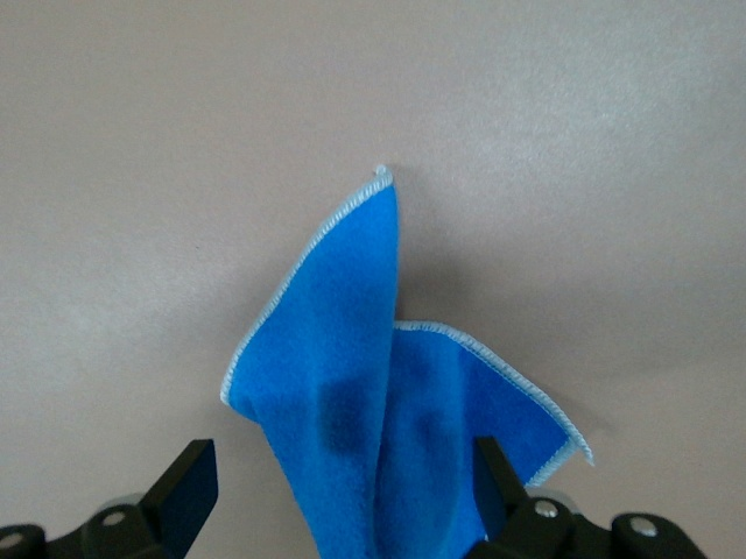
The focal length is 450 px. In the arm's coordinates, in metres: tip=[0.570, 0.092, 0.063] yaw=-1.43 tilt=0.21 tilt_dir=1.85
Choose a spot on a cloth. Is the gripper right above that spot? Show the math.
Cloth: pixel (371, 407)
Going straight down, the gripper lands at: (350, 436)
Error right in the image ≈ 0.006 m
Error up in the image ≈ 0.008 m
Image right, in the arm's axes = (cos(yaw), sin(yaw)) = (cos(-1.43), sin(-1.43)) = (0.140, -0.990)
Image up, in the arm's axes = (-sin(yaw), cos(yaw)) = (0.990, 0.140)
Move = error right × image right + error up × image up = 0.006 × (0.140, -0.990) + 0.008 × (0.990, 0.140) = (0.009, -0.005) m
New position = tip + move = (0.570, 0.092) + (0.009, -0.005) = (0.579, 0.087) m
Length of the move = √(0.009² + (-0.005)²) = 0.010 m
Lined up (within 0.02 m)? 0.010 < 0.02, so yes
